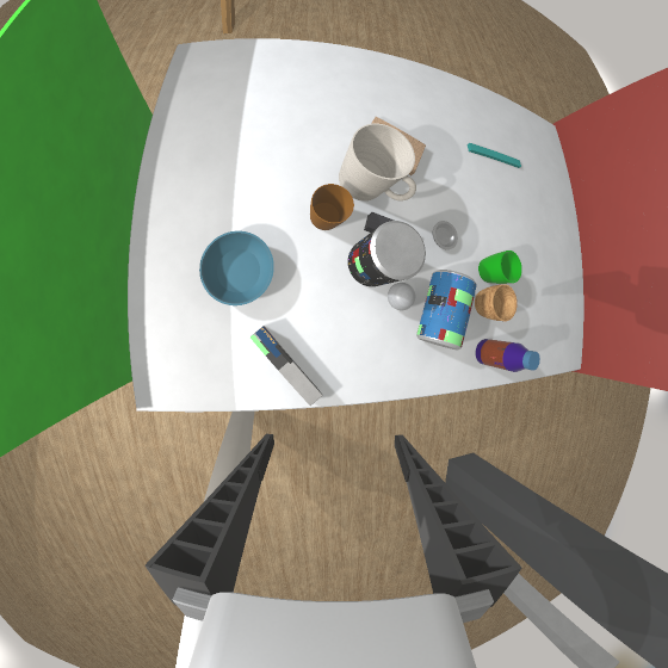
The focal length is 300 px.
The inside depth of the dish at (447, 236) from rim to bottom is 0.8 cm.
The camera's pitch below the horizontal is 77 degrees.
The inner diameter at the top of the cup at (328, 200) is 5.6 cm.
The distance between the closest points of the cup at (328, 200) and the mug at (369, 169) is 2.0 cm.
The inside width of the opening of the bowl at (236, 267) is 9.6 cm.
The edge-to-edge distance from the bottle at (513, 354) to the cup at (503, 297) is 3.5 cm.
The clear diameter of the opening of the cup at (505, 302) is 5.9 cm.
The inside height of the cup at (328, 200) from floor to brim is 5.6 cm.
